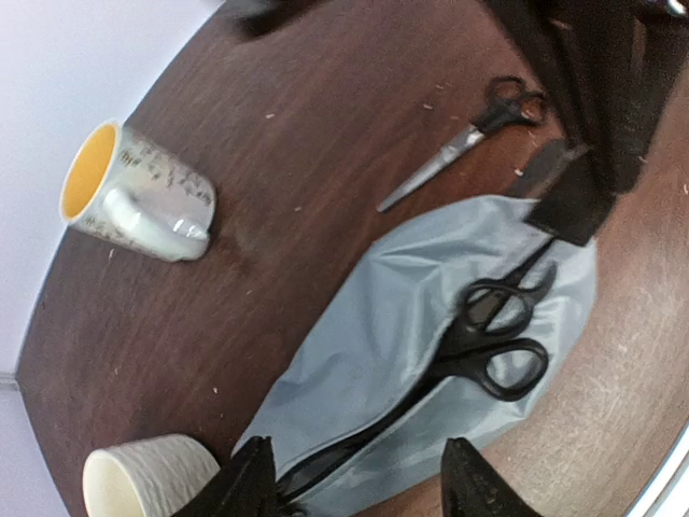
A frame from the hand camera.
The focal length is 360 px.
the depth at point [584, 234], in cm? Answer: ~10.6 cm.
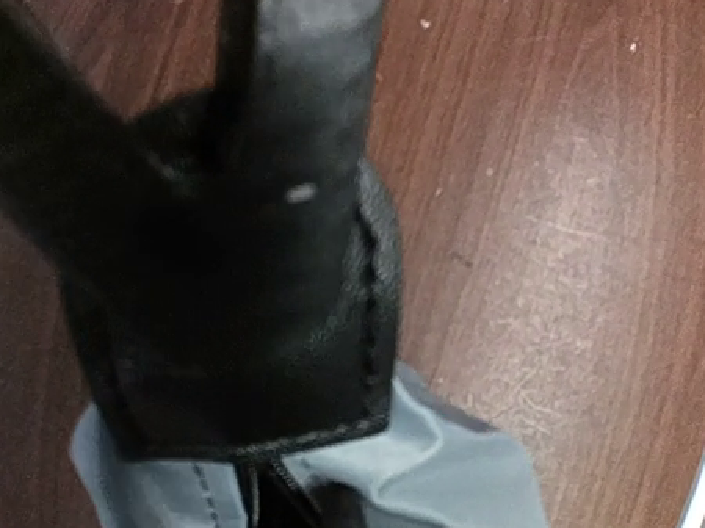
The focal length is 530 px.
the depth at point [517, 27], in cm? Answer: ~18.4 cm.
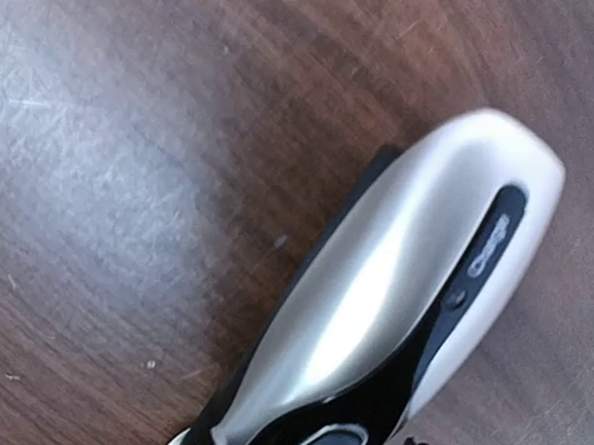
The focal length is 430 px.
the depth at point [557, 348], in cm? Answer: ~11.9 cm.
